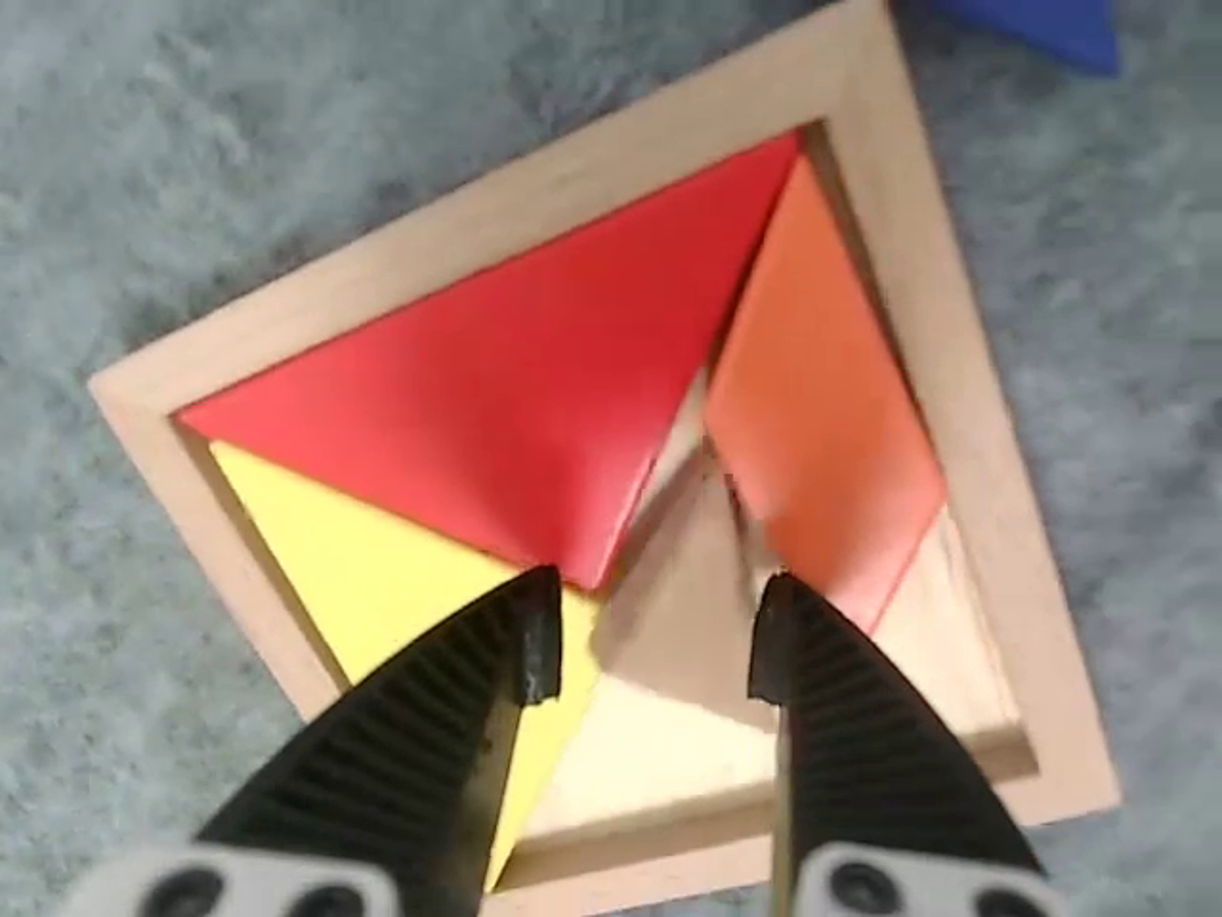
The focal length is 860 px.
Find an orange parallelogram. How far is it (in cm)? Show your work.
Location: (821, 430)
Edge pixels: (715, 443), (898, 366)
Size in the image = √((898 - 715)² + (443 - 366)²) = 199 px
Real size ≈ 2.5 cm
Distance = focal length · real size / size in the image = 860 · 2.5 / 199 = 10.8 cm
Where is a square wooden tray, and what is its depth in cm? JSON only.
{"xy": [955, 383], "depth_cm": 11.0}
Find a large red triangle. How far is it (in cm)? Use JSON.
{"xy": [506, 423], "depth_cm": 11.9}
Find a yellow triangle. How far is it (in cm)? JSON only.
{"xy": [373, 575], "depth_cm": 13.9}
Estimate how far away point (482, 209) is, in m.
0.109
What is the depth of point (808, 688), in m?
0.101
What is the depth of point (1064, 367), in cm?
11.4
